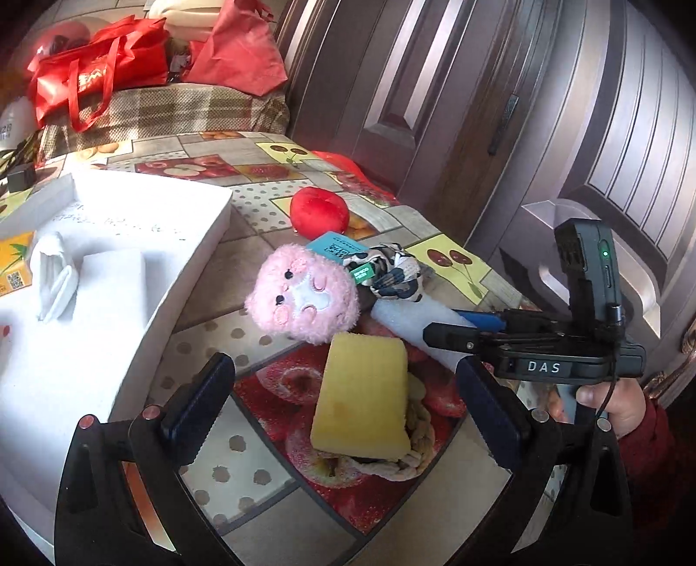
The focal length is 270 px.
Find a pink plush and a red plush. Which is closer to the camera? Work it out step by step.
Pink plush: at (304, 300), depth ≈ 16.2 cm
Red plush: at (319, 211), depth ≈ 26.1 cm
Depths: 16.2 < 26.1
Answer: pink plush
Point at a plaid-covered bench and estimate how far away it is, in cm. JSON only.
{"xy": [173, 109], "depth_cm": 46.8}
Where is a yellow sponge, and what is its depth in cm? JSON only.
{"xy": [363, 396], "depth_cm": 11.8}
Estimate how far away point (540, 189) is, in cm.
46.5
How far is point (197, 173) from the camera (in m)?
0.334
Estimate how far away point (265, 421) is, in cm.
13.2
